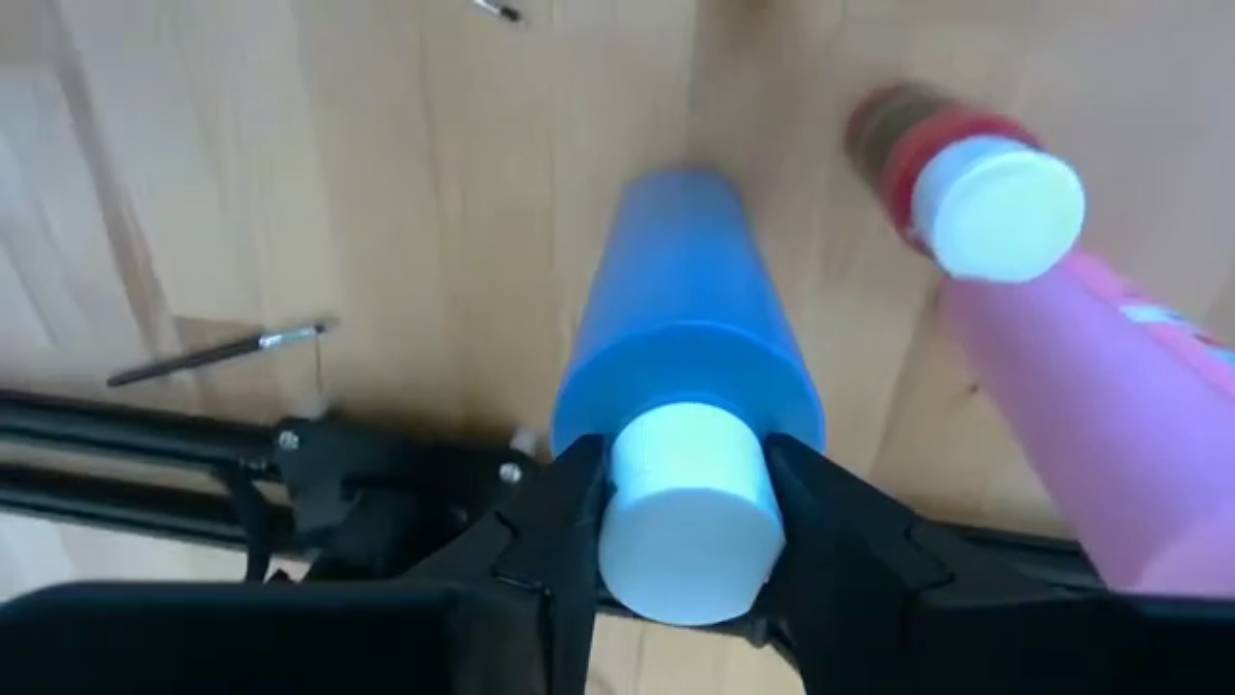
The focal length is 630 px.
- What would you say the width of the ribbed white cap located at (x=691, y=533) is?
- Close to 0.024 m.
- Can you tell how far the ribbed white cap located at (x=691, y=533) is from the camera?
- Approximately 0.087 m.
